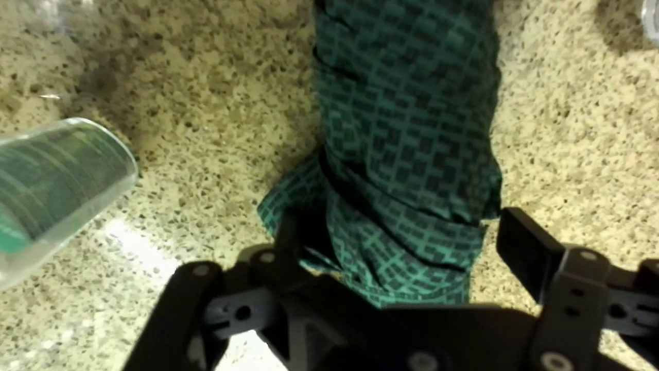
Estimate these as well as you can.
the spot at (113, 58) range from camera (millimeters) = 156
estimated depth of the spot at (356, 138) (millimeters) = 141
depth reading for the spot at (418, 99) (millimeters) = 134
